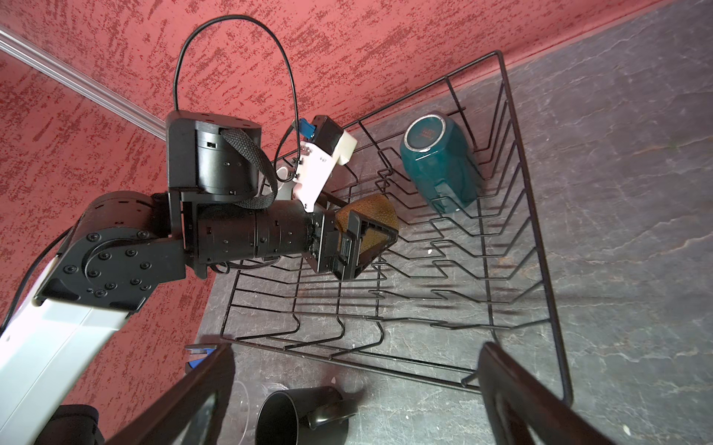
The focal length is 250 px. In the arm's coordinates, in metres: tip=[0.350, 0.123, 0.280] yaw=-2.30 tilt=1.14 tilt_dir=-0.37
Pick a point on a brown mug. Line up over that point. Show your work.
Brown mug: pixel (376, 210)
Where the gripper would land: (497, 371)
Error right in the image ~ -0.052 m
Error up in the image ~ 0.144 m
Image right, in the arm's axes = (cos(yaw), sin(yaw)) = (cos(-2.30), sin(-2.30)) = (-0.666, -0.746)
Image up, in the arm's axes = (-sin(yaw), cos(yaw)) = (0.746, -0.666)
Move = error right * image right + error up * image up = -0.052 * (-0.666, -0.746) + 0.144 * (0.746, -0.666) = (0.142, -0.057) m
Goal = tip + move = (0.350, 0.123) + (0.142, -0.057) = (0.492, 0.066) m
Length of the move = sqrt(0.142**2 + (-0.057)**2) = 0.153 m
Lined up before moving (within 0.02 m)? 0.153 >= 0.02, so no
